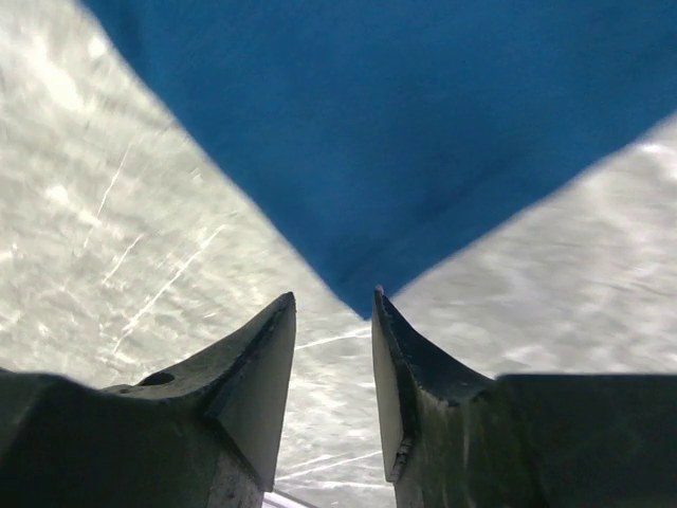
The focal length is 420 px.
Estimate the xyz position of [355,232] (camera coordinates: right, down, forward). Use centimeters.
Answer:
(0.4, -0.8, 17.6)

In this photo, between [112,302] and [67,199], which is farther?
[112,302]

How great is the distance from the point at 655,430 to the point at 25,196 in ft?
0.673

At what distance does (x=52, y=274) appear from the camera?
0.189 meters

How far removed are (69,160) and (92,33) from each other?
4.9 cm

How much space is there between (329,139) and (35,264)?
0.146m

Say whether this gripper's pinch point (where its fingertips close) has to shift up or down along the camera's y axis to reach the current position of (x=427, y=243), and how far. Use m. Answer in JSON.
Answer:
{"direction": "up", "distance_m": 0.022}

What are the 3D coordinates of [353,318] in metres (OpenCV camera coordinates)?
(0.003, 0.033, 0.209)

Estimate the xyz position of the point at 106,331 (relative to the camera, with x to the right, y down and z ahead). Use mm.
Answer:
(-124, 41, 213)

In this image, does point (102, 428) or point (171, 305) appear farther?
point (171, 305)

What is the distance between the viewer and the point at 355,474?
0.311 m

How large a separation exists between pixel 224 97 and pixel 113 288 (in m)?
0.111

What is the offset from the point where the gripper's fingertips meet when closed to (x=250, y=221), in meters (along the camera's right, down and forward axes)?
(-0.035, -0.031, 0.024)

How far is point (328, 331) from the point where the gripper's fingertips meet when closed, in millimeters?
69

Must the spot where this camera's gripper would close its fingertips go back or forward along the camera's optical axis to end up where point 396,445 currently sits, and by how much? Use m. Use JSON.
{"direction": "back", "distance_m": 0.064}

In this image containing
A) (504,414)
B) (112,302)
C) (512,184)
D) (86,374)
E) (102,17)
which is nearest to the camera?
(504,414)

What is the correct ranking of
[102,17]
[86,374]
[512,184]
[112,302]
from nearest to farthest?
[102,17] < [512,184] < [112,302] < [86,374]

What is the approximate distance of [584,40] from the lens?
0.131 meters

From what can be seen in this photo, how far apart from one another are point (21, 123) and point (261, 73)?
9.0 cm

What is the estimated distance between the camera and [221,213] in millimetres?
171

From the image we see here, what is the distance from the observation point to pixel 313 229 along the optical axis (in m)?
0.175

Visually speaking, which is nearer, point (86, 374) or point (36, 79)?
point (36, 79)

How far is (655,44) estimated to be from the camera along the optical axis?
0.133 m

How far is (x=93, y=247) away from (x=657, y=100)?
0.228m

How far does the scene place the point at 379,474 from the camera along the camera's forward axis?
0.311 meters

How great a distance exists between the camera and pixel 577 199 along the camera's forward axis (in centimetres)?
16.9

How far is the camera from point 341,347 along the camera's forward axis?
8.75 inches
